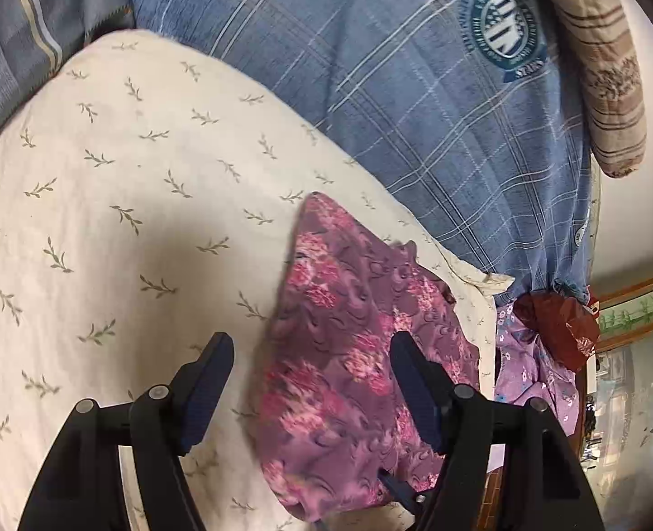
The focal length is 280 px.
Prompt: Give the pixel coordinates of a lilac flowered cloth.
Response: (533, 374)

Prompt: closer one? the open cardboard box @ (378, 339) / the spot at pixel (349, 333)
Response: Not in frame

